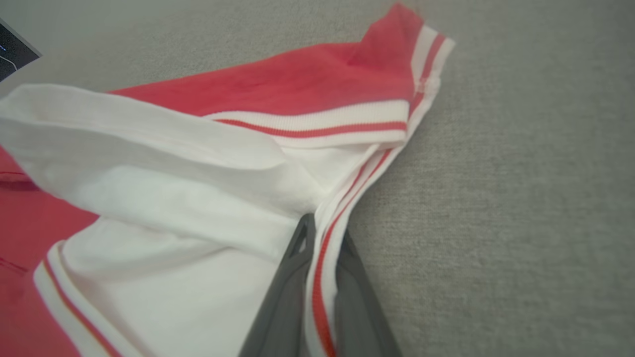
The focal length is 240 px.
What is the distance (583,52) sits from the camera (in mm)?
98

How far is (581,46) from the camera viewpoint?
0.324 ft

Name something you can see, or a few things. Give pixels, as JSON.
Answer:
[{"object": "striped hem", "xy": [346, 200]}]

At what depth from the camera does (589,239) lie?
0.07 meters
